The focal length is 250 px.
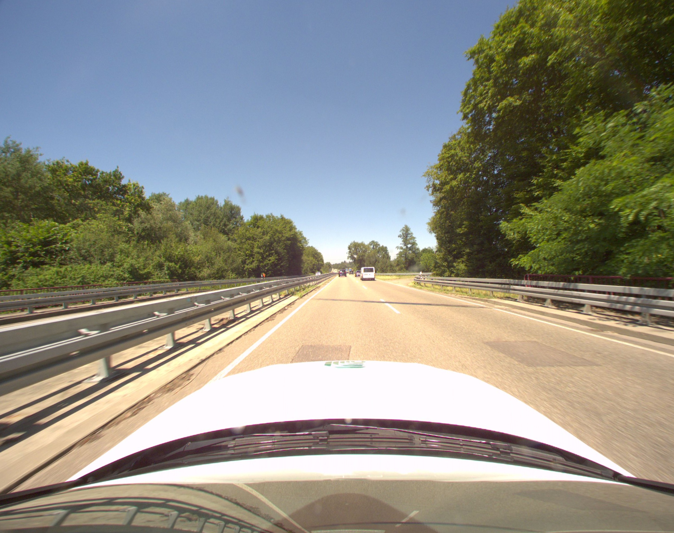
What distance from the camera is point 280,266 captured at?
2419 inches

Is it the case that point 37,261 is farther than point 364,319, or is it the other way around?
point 37,261

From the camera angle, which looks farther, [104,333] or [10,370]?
[104,333]

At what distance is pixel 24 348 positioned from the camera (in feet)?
9.35

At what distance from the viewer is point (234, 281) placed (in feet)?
114

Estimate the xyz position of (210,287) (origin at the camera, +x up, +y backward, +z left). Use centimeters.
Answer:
(-221, -2563, 1333)

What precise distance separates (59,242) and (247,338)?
26304 mm

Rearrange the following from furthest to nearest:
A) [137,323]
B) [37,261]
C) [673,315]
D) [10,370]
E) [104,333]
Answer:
[37,261]
[673,315]
[137,323]
[104,333]
[10,370]

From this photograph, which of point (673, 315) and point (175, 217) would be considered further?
point (175, 217)

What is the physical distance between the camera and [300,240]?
262ft

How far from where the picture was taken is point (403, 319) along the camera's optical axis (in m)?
7.58

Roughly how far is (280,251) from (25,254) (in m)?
42.1

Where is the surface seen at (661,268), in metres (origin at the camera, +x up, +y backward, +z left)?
(-0.09, -6.36, -8.06)

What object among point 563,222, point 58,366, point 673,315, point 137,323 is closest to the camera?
point 58,366

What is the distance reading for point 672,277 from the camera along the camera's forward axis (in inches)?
208

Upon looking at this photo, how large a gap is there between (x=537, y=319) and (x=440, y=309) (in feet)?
9.29

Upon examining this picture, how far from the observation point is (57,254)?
19870 mm

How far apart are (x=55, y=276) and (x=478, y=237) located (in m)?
28.1

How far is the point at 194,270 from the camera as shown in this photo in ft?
87.0

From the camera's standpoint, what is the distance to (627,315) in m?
6.67

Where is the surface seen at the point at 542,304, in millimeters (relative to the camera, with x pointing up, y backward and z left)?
(-1350, -8827, -7039)

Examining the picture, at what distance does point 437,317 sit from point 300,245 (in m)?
71.9

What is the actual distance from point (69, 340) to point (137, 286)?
58.3 ft
